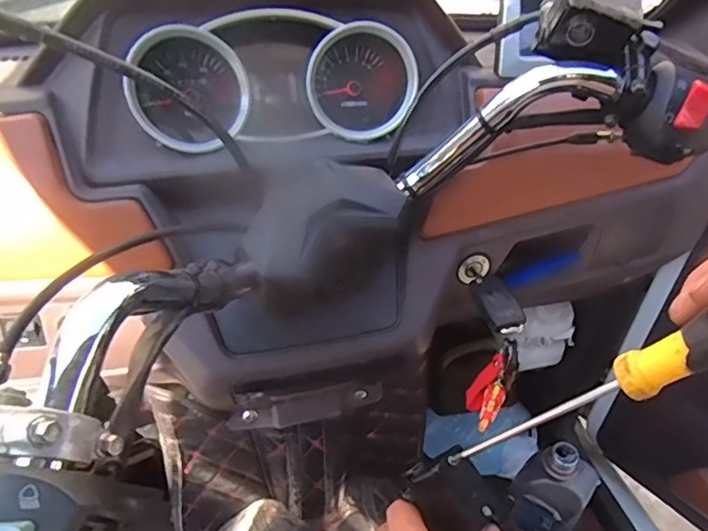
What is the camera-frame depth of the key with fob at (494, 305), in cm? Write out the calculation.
Opposite edges: (480, 279), (515, 334)
Actual size parallel to the image plane ≈ 6.1 cm
Size in the image = √((515 - 480)² + (334 - 279)²) = 65 px
Focal length ≈ 590 px
Distance from the camera = focal length · actual size / size in the image = 590 · 6.1 / 65 = 55.4 cm
